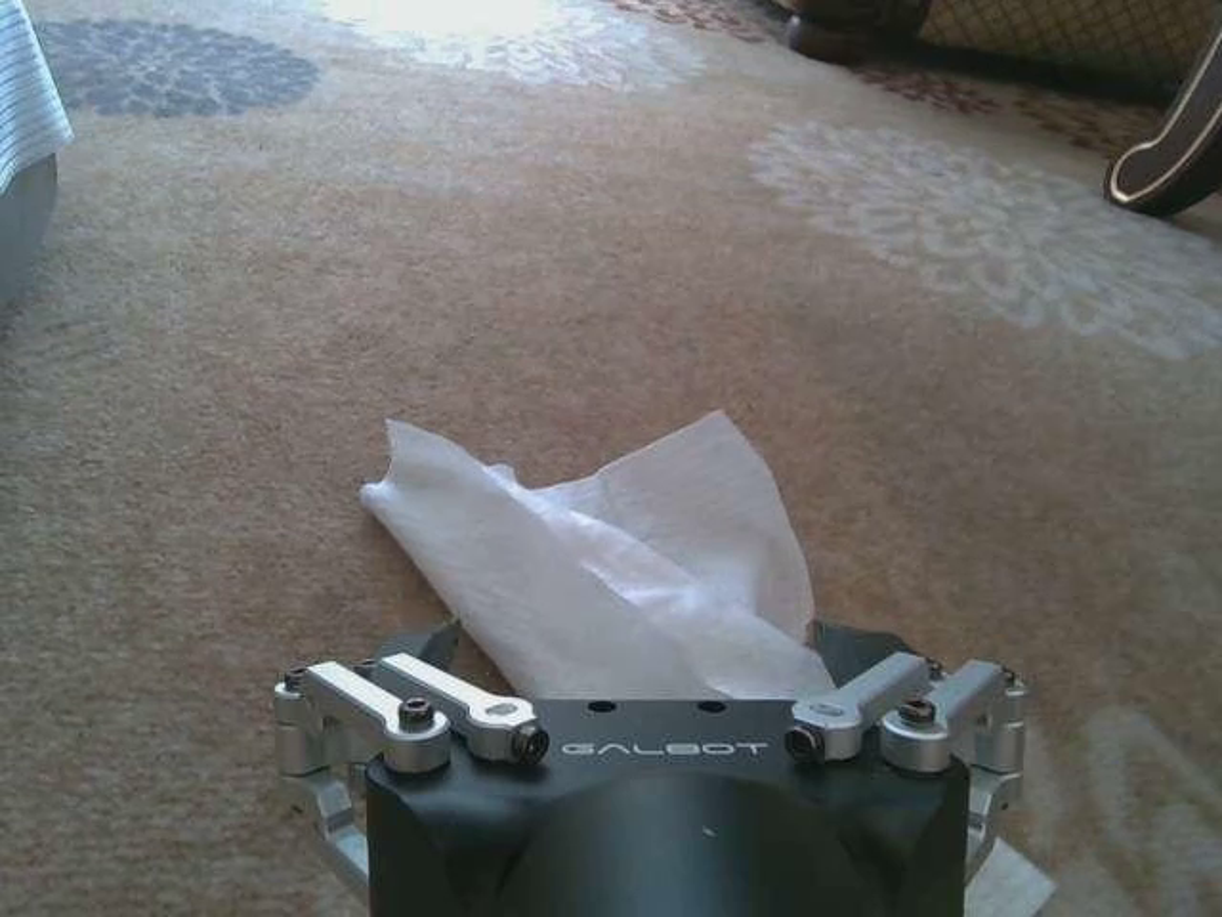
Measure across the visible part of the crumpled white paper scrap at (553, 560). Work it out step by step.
Physical span ≈ 13.6 cm
Opposite edges: (415, 564), (802, 553)
Apparent span = √((802 − 415)² + (564 − 553)²) = 387 px
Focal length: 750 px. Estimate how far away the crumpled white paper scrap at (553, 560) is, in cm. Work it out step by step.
Distance from the camera = focal length × physical span / apparent span = 750 × 13.6 / 387 = 26.4 cm
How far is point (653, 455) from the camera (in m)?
0.305
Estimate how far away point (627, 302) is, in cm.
40.8
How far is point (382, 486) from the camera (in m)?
0.265
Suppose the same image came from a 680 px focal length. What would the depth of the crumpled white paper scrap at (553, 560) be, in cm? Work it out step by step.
Distance from the camera = focal length × physical span / apparent span = 680 × 13.6 / 387 = 23.9 cm
